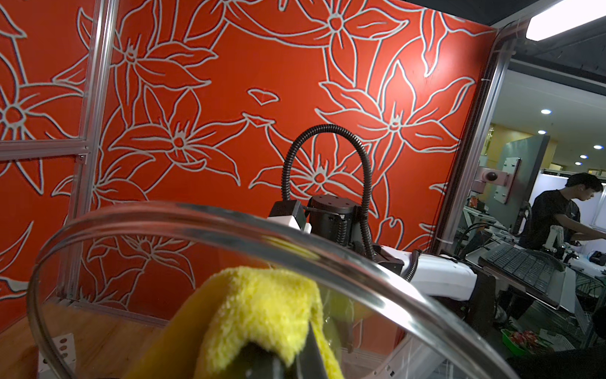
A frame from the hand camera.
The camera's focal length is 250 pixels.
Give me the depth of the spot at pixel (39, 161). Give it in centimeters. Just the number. 53.4
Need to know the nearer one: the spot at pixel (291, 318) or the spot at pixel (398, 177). spot at pixel (291, 318)
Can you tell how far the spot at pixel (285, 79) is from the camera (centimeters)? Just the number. 65.1
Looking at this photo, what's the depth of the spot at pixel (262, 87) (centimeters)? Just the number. 65.2
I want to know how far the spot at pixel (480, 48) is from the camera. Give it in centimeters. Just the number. 65.7
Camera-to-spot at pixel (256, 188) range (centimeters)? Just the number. 70.7
